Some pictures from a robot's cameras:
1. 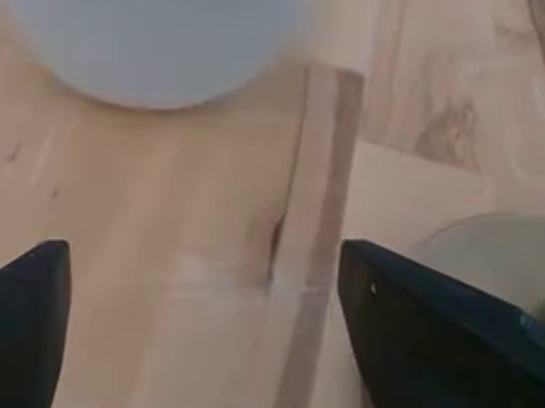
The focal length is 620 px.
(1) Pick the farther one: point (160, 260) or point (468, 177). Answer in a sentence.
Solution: Point (468, 177) is further away.
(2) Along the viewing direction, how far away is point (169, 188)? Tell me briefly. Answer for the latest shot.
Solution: Depth: 19.0 centimeters.
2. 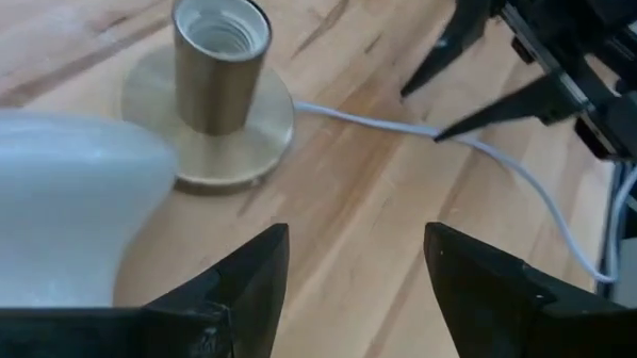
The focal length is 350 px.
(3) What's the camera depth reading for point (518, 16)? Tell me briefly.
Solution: 20.2 centimeters, roughly.
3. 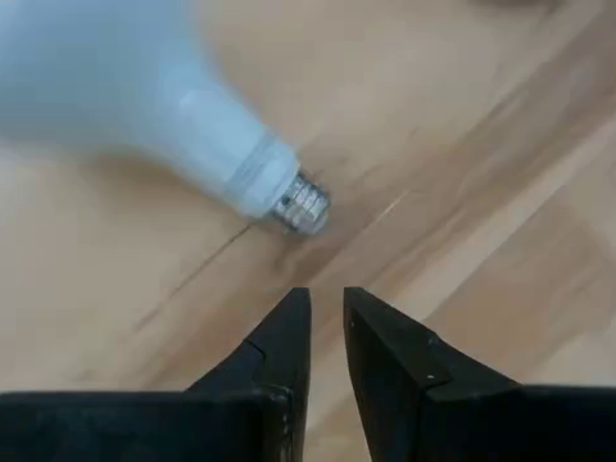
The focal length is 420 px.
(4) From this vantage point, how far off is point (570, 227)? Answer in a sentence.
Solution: It's about 18.5 centimeters away.
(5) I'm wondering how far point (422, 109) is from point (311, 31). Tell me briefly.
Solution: Somewhere around 6.1 centimeters.
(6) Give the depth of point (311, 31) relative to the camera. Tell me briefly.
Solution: Estimated at 18.8 centimeters.
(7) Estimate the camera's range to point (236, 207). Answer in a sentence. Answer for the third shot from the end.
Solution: I'd estimate 19.1 centimeters.
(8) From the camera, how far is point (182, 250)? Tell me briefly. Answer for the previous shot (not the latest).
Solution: 17.9 centimeters from the camera.
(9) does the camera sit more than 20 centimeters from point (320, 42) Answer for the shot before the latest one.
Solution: yes
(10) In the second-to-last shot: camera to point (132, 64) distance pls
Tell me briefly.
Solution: About 21.0 centimeters.
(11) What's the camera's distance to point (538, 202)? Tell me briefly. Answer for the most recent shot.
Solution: Around 18.6 centimeters.
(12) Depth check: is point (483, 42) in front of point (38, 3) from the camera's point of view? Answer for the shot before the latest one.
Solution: no
